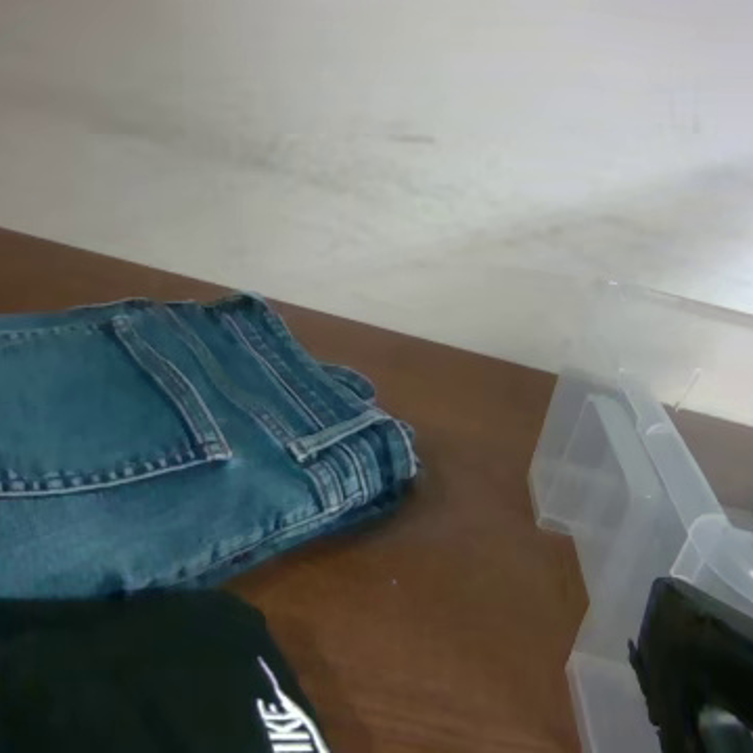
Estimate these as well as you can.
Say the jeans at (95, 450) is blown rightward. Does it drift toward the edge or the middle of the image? the middle
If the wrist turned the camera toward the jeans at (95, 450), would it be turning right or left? left
